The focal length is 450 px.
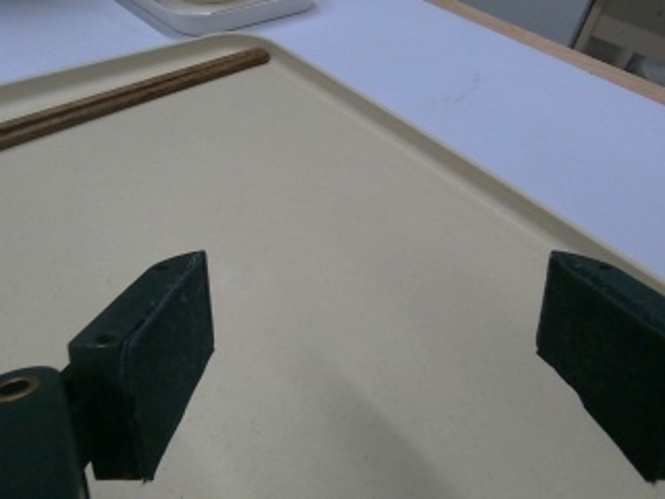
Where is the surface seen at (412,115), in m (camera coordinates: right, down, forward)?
(0.053, -0.089, 0.300)

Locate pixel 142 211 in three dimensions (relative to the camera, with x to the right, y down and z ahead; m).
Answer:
(-0.090, -0.018, 0.214)

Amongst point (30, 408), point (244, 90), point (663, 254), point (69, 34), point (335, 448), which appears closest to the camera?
point (30, 408)

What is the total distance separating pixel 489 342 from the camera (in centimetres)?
18.1

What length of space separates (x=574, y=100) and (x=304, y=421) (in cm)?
31.4

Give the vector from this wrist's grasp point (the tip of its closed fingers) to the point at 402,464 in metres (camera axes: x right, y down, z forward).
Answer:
(0.012, 0.064, 0.034)

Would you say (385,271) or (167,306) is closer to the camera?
(167,306)

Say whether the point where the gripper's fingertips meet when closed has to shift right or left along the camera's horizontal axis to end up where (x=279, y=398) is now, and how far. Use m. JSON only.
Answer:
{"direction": "left", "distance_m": 0.029}

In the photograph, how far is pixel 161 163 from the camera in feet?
0.786

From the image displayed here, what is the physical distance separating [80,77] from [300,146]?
0.147 m

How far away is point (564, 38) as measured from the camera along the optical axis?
4.203ft

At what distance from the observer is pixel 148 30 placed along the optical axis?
353mm

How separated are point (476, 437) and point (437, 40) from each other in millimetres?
343

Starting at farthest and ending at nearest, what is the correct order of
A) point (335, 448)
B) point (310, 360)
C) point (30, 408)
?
1. point (310, 360)
2. point (335, 448)
3. point (30, 408)

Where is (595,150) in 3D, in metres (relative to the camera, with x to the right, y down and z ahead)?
(0.171, -0.064, 0.290)

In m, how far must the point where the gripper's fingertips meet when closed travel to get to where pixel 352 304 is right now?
0.078

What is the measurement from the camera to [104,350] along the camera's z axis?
0.062 m

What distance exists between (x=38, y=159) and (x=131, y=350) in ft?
0.713

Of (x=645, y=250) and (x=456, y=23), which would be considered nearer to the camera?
(x=645, y=250)

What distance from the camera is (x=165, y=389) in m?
0.075

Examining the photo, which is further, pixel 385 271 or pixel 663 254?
pixel 663 254

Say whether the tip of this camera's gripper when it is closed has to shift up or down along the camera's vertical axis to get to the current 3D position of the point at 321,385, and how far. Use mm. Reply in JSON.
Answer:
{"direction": "down", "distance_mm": 43}

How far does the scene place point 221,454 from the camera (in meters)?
0.144

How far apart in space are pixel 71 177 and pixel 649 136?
1.188 feet

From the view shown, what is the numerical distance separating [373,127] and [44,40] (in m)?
0.249

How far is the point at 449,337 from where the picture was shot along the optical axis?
0.181 m

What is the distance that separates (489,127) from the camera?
0.975ft
